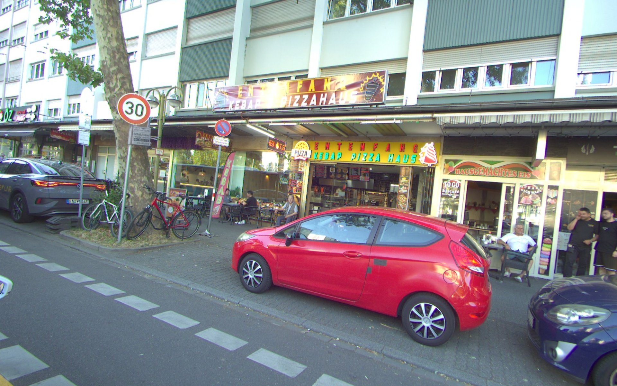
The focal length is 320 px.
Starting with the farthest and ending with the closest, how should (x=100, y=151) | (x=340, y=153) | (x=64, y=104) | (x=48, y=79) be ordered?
(x=48, y=79) → (x=64, y=104) → (x=100, y=151) → (x=340, y=153)

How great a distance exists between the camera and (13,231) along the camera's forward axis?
7234 mm

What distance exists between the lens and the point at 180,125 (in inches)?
453

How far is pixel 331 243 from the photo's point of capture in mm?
4228

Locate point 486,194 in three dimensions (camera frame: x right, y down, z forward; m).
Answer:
(7.30, -0.28, 13.10)

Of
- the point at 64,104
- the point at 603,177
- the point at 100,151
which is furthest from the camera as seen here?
the point at 64,104

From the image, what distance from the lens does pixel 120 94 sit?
21.7ft

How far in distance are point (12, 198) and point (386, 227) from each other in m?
9.41

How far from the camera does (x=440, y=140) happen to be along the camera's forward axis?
909 cm

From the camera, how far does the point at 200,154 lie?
56.7ft

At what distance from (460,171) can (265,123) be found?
5825 mm

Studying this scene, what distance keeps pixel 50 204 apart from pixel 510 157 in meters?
11.6

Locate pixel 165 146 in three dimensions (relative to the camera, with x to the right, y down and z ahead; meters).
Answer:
(-6.71, -2.49, 14.78)

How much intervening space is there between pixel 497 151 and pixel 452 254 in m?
5.99

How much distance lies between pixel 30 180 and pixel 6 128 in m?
18.0

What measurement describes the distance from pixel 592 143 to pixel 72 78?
11.8m

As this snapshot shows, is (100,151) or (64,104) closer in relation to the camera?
(100,151)

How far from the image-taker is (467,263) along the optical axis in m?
3.58

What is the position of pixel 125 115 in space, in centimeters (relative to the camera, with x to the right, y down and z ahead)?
(-366, -164, 629)

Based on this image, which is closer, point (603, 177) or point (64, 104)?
point (603, 177)

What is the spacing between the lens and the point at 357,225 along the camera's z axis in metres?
4.10

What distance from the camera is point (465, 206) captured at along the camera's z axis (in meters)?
8.73

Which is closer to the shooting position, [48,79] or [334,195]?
[334,195]
